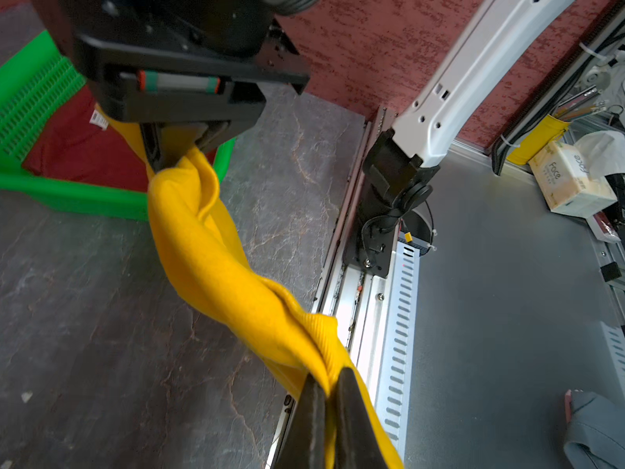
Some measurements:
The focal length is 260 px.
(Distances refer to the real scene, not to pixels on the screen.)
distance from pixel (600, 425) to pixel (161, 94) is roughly 51.8 centimetres
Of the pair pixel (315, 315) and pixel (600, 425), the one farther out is pixel (600, 425).
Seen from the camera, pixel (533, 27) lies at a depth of 20.4 centimetres.
